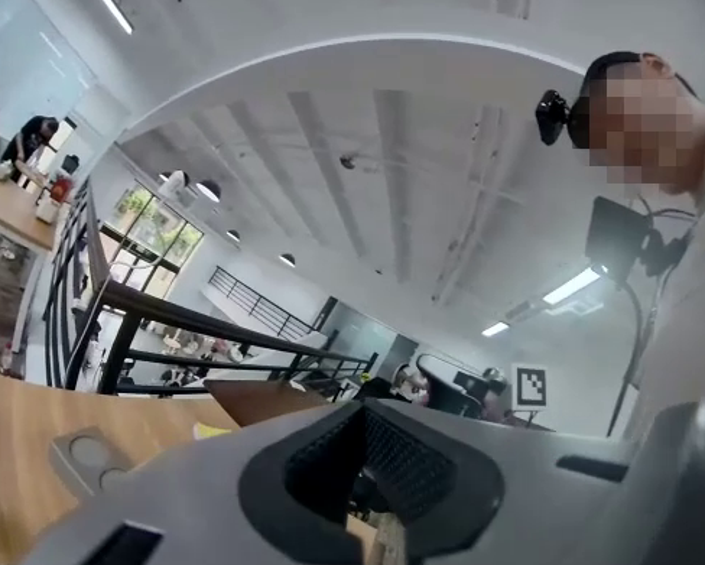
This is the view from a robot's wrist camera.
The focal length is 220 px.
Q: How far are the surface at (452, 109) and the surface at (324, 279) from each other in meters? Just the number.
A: 5.31
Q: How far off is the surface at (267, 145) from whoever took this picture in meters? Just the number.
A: 3.75
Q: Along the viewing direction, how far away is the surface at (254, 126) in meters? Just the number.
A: 3.38
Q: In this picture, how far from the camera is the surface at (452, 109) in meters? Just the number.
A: 1.74
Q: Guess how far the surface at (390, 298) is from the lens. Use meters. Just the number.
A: 6.01
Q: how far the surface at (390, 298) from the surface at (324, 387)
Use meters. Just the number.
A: 3.67
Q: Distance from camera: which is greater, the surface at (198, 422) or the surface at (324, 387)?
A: surface at (324, 387)
